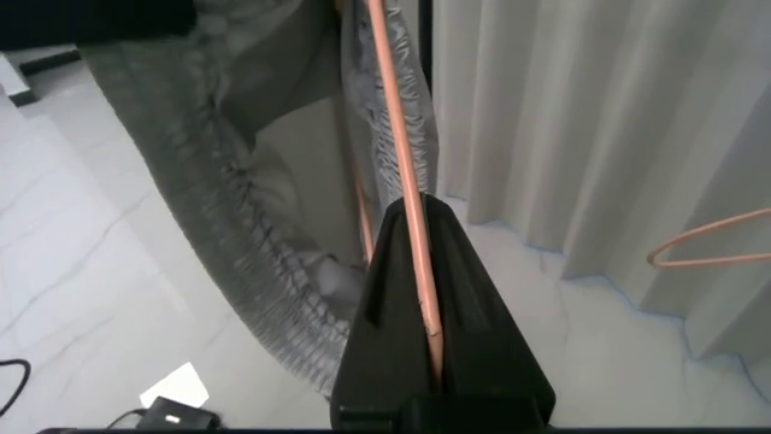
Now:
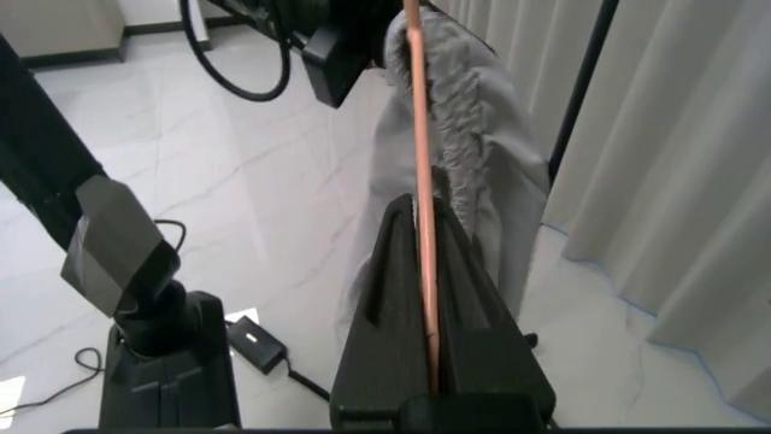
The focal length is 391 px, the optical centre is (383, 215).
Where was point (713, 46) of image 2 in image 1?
out of view
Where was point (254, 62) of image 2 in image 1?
[98, 103]
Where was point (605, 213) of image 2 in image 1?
[494, 172]
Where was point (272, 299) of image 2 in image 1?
[187, 365]
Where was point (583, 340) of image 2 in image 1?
[508, 297]
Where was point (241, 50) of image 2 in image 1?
[78, 91]
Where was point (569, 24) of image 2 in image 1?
out of view
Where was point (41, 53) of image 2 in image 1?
out of view
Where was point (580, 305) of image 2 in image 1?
[496, 264]
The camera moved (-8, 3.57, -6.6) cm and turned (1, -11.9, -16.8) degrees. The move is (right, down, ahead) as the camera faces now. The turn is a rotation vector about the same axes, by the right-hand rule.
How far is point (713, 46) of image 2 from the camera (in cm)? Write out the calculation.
In image 1: out of view, so can't triangulate
Depth by eye ≈ 94.4 cm
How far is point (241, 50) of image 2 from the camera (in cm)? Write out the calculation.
In image 1: (78, 91)
Lens distortion: small
With the camera's turn undone = (78, 91) rotated by (-1, 11.9, 16.8) degrees = (232, 50)
Disparity in x = 232 - 241 = -9 px, too small to triangulate
Depth by eye ≈ 335.4 cm
